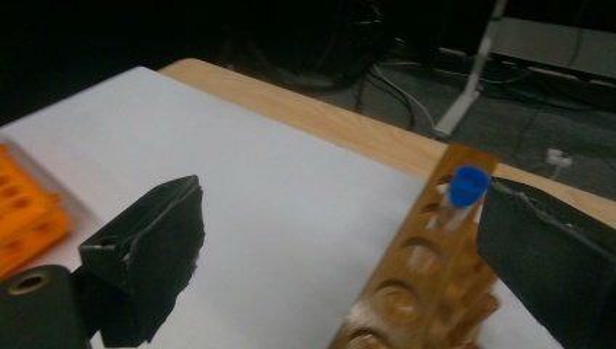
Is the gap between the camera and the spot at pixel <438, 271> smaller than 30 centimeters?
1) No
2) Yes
2

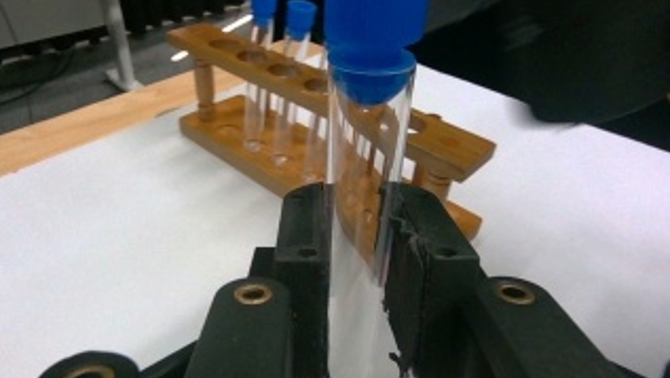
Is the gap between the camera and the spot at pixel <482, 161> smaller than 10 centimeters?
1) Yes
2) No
2

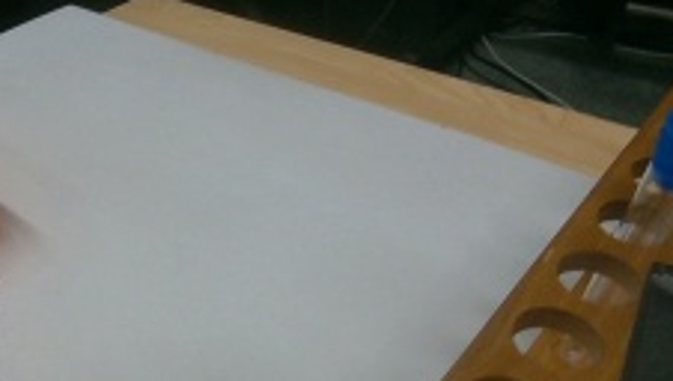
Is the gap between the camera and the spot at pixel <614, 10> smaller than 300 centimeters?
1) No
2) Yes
2

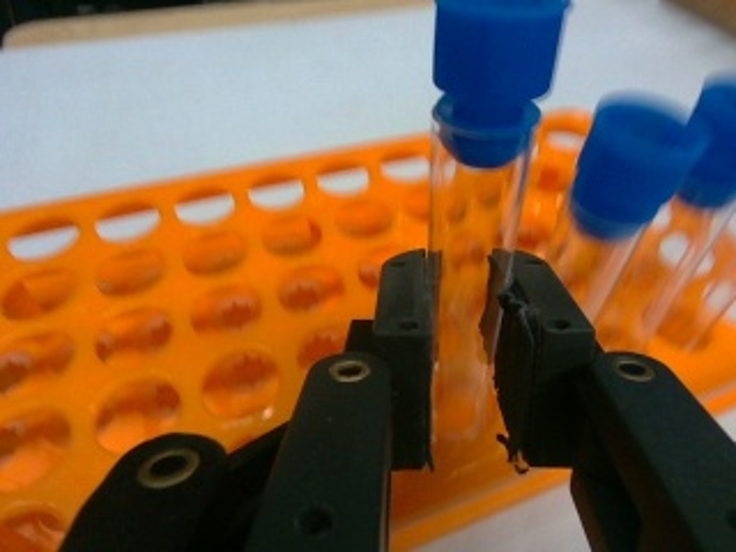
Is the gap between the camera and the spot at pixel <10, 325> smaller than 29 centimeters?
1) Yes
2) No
1

